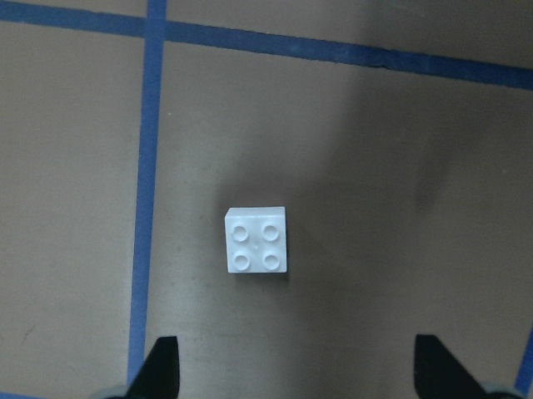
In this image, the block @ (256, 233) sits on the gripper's left.
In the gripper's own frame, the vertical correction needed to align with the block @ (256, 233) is 39 mm up.
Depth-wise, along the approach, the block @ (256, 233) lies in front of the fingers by 31 mm.
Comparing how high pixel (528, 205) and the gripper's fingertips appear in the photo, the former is higher.
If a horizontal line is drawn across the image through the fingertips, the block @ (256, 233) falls above it.
